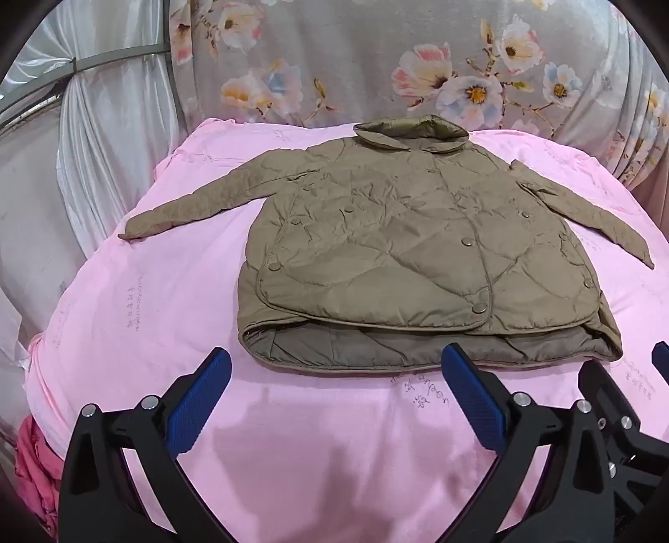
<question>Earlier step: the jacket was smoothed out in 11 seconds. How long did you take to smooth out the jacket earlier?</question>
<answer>Smoothing out the jacket took 11 seconds.</answer>
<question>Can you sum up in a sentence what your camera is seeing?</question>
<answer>An olive quilted jacket is spread out on a pink-covered surface, with floral fabric behind it and my black and blue grippers in the foreground.</answer>
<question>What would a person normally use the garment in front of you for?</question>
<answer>Keeping warm</answer>
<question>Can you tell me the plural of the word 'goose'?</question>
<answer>Geese</answer>
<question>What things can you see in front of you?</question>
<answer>Quilted jacket, pink sheet, floral fabric, white drapery, gripper jaws</answer>
<question>Based on this photo, what's the distance between the grey floral cloth seen at <376, 62> and the pink sheet seen at <318, 434>?</question>
<answer>78.1cm</answer>
<question>Which object has the greater depth, the olive-brown quilted jacket seen at <397, 245> or the grey floral cloth seen at <376, 62>?</question>
<answer>The grey floral cloth</answer>
<question>Depth of the spot at pixel <200, 73> from the viewer?</question>
<answer>54.5cm</answer>
<question>What is the depth value of the spot at pixel <365, 90>?</question>
<answer>59.3cm</answer>
